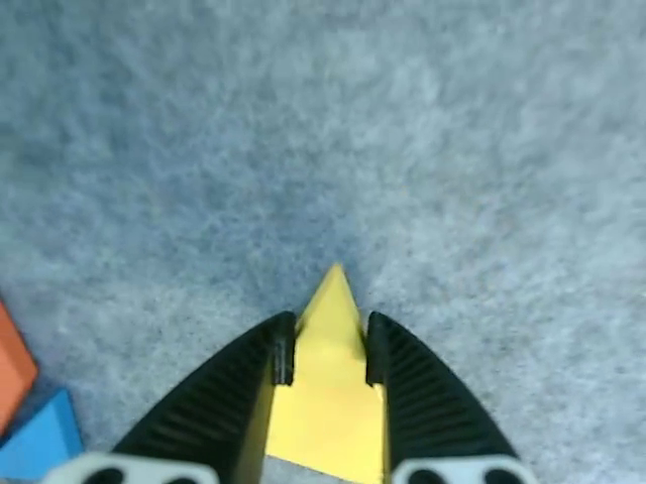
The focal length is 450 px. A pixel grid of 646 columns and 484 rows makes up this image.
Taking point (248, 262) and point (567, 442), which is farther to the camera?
point (567, 442)

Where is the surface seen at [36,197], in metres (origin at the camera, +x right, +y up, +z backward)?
(-0.075, 0.012, -0.116)

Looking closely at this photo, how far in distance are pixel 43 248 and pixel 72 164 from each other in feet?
0.09

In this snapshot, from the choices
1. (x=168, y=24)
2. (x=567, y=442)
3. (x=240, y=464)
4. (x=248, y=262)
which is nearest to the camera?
(x=240, y=464)

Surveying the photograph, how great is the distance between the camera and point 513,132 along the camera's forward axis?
0.342 feet

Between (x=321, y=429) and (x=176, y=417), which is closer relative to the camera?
(x=176, y=417)

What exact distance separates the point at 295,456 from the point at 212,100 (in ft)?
0.36

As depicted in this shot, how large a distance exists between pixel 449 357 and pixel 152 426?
0.276 feet

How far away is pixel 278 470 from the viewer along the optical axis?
0.16m

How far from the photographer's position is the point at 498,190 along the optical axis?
11.0 centimetres

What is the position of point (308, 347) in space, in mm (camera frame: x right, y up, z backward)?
(-7, -28, -120)

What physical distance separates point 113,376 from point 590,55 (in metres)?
0.15

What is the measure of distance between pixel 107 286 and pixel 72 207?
0.95 inches

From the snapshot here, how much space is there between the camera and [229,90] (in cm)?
10.3

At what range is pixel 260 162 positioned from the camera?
110mm

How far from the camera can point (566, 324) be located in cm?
12.6

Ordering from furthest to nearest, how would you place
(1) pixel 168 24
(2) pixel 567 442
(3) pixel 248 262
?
1. (2) pixel 567 442
2. (3) pixel 248 262
3. (1) pixel 168 24

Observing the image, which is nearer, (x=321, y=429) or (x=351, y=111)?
(x=351, y=111)

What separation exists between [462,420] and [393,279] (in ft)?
0.14

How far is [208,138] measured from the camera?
10.8 cm

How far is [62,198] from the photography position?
4.56 inches

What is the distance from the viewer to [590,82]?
99mm

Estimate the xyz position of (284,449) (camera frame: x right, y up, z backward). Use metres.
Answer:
(-0.016, -0.066, -0.146)
